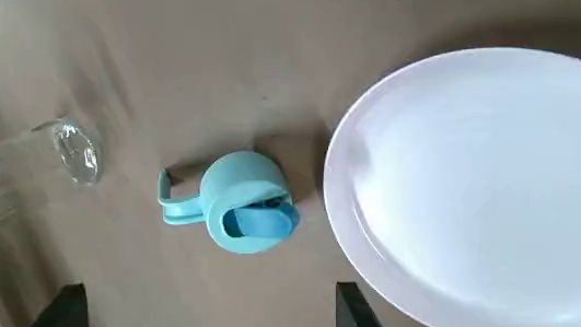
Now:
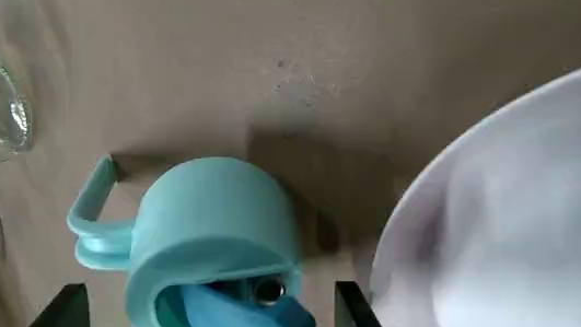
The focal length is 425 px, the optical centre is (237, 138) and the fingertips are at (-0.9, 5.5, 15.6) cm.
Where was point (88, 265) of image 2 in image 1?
[175, 223]
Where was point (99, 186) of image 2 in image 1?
[165, 187]
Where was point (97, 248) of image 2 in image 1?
[179, 214]
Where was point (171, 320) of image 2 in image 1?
[232, 231]
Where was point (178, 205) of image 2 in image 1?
[223, 176]
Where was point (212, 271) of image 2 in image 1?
[247, 200]
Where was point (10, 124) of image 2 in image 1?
[82, 165]
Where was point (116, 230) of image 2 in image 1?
[189, 199]
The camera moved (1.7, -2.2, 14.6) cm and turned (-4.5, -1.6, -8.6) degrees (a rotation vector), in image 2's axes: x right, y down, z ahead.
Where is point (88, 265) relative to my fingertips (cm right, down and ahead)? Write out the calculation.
Same point in image 1: (175, 223)
Lens distortion: small
With the camera's turn undone = (175, 223) rotated by (4.5, 1.6, 8.6) degrees = (178, 179)
Disparity in x = 178 - 88 = 90 px
Pixels from centre = 178 - 237 = -59 px
Depth = (focal length * move right - pixels from centre * move ahead) / disparity = (425 * 1.7 - (-59) * 14.6) / 90 = (722.5 - (-861.4)) / 90 = 1583.9 / 90 = 17.6 cm
Right of the camera = (x - centre x) * depth / focal length = (88 - 237) * 17.6 / 425 = -6.2 cm
Down from the camera = (y - centre y) * depth / focal length = (265 - 138) * 17.6 / 425 = 5.3 cm
From the fingertips = (right, down, depth) - fingertips = (-6.2, 5.3, 17.6) - (-0.9, 5.5, 15.6) = (-5.3, -0.2, 2.0) cm
Between the fingers? no
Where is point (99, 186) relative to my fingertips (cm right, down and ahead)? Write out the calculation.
Same point in image 1: (165, 187)
Lens distortion: small
With the camera's turn undone = (165, 187) rotated by (4.5, 1.6, 8.6) degrees = (173, 143)
Disparity in x = 173 - 99 = 74 px
Pixels from centre = 173 - 237 = -64 px
Depth = (focal length * move right - pixels from centre * move ahead) / disparity = (425 * 1.7 - (-64) * 14.6) / 74 = (722.5 - (-934.4)) / 74 = 1656.9 / 74 = 22.4 cm
Right of the camera = (x - centre x) * depth / focal length = (99 - 237) * 22.4 / 425 = -7.3 cm
Down from the camera = (y - centre y) * depth / focal length = (186 - 138) * 22.4 / 425 = 2.5 cm
From the fingertips = (right, down, depth) - fingertips = (-7.3, 2.5, 22.4) - (-0.9, 5.5, 15.6) = (-6.4, -3.0, 6.8) cm
Between the fingers? no
